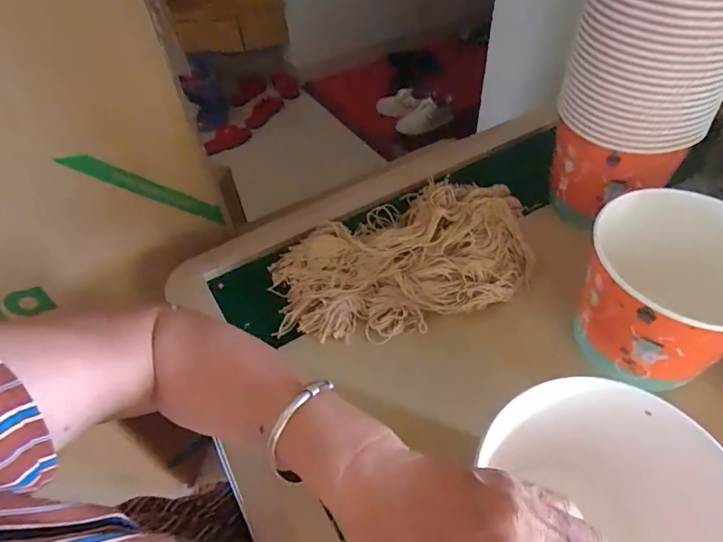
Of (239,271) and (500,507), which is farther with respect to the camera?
(239,271)

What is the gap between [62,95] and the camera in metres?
0.498

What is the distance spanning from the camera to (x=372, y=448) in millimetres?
249

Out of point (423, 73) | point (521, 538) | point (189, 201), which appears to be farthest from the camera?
point (423, 73)

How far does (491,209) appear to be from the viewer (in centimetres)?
54.8

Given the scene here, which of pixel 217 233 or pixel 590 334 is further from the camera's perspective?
pixel 217 233

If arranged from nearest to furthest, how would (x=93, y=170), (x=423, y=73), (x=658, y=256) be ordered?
(x=658, y=256) → (x=93, y=170) → (x=423, y=73)

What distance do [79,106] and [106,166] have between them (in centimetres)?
7.3

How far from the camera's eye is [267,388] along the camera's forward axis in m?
0.310

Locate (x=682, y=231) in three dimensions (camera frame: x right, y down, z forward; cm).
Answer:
(31.1, -3.8, 42.8)

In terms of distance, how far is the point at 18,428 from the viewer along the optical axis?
0.825ft

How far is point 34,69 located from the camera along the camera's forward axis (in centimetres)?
46.9

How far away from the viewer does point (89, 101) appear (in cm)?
50.7

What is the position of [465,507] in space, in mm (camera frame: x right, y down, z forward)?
(49, 111, 216)

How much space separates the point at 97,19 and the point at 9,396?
0.331m

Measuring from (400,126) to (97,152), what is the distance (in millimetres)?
1699

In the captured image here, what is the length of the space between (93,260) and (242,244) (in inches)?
8.95

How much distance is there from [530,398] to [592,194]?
1.053 feet

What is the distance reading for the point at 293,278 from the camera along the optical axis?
55.4cm

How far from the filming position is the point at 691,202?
0.422 metres

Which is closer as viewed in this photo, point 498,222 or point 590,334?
point 590,334

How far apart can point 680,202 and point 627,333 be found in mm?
144

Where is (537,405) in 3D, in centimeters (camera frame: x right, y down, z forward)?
(12.7, 9.7, 32.6)
